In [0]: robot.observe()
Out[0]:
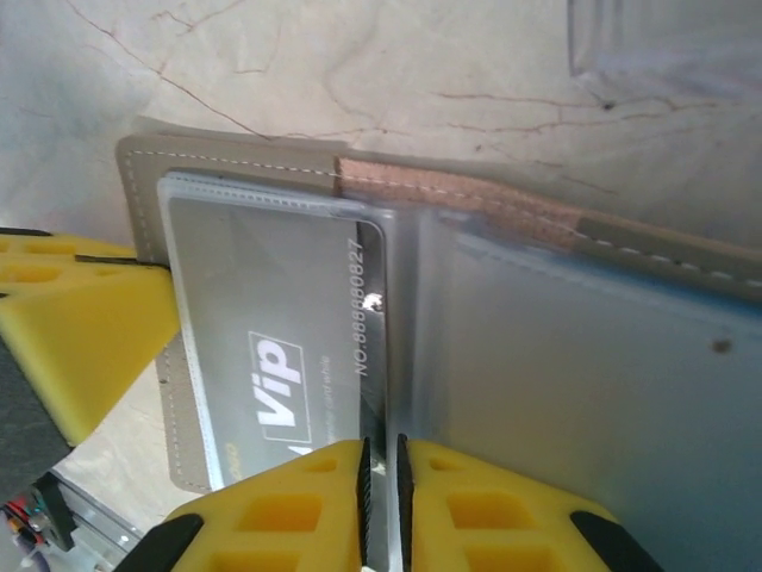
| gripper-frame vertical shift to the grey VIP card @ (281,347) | 1.5 centimeters up |
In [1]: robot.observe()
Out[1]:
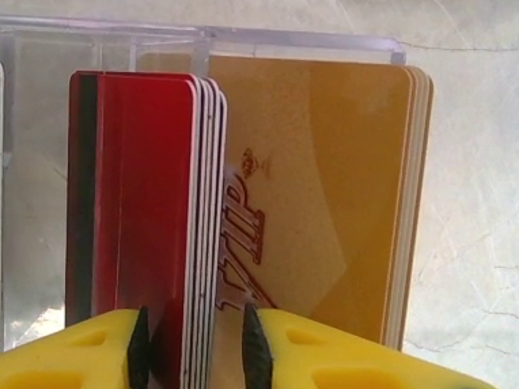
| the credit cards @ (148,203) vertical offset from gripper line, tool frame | 2.3 centimeters up |
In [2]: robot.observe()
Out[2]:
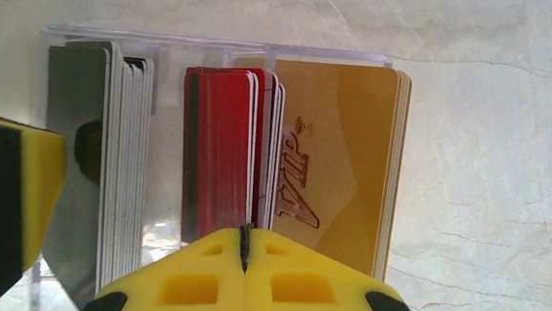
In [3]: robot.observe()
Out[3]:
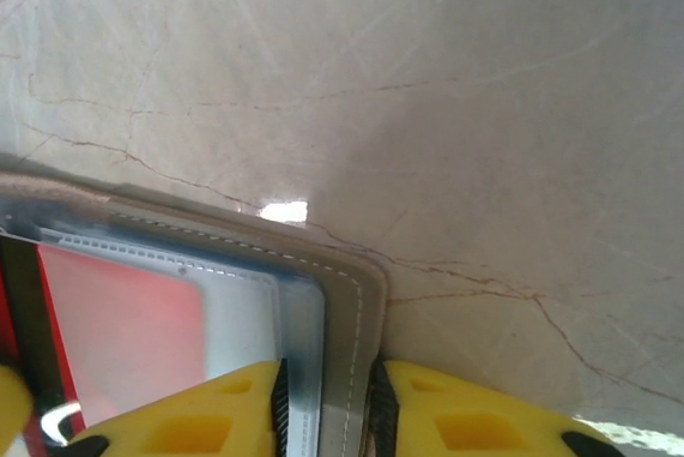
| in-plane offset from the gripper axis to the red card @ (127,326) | 4.6 centimeters to the left, then 0.1 centimeters up |
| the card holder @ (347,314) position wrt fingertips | 0.3 centimeters to the right, then 1.7 centimeters up, then 0.1 centimeters forward |
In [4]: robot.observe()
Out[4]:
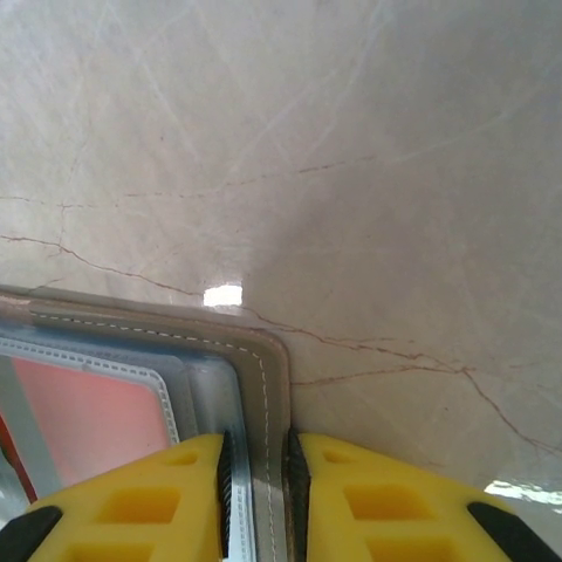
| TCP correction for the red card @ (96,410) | 3.5 centimeters to the left, then 0.6 centimeters up |
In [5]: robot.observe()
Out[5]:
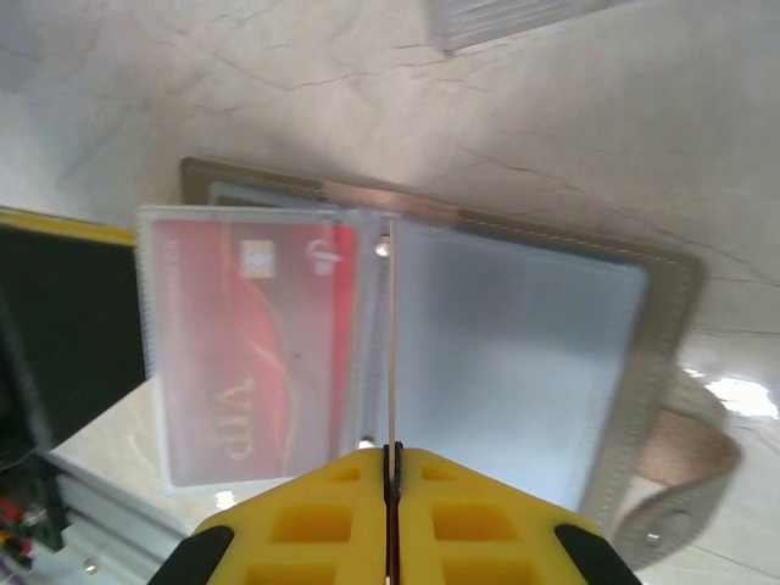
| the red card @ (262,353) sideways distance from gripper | 3.8 centimeters to the left |
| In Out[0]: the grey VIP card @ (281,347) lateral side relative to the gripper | left |
